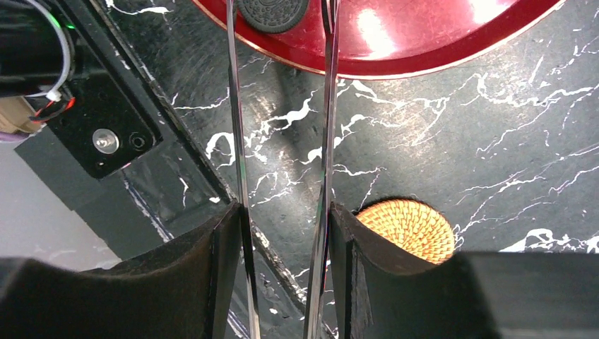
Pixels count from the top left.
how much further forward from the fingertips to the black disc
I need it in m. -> About 0.113 meters.
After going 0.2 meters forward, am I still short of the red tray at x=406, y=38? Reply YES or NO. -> NO.
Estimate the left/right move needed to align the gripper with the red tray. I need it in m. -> 0.080 meters right.
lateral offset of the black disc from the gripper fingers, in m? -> 0.008 meters left.
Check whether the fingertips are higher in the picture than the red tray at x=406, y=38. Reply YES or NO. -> NO.
